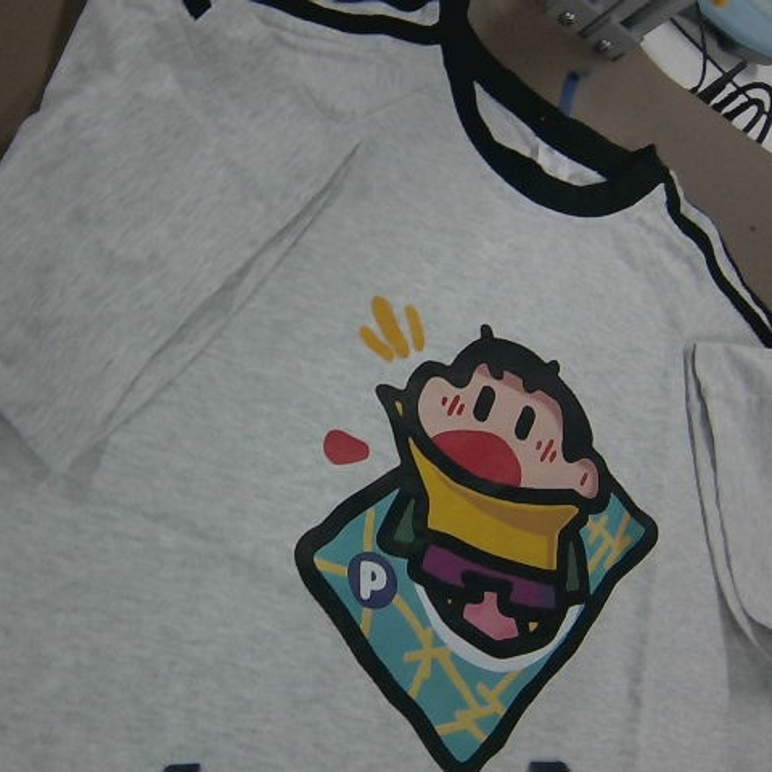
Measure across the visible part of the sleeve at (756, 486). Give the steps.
Real span ≈ 17.9 cm
Endpoints: (756, 349), (756, 645)
Apparent span = 645 - 349 = 296 px
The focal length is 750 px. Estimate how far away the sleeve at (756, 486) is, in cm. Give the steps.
Distance = focal length × real span / apparent span = 750 × 17.9 / 296 = 45.4 cm
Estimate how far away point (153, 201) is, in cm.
31.7
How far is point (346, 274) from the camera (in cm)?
35.7
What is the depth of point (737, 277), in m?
0.499
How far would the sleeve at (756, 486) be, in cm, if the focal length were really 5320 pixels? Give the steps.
Distance = focal length × real span / apparent span = 5320 × 17.9 / 296 = 321.7 cm
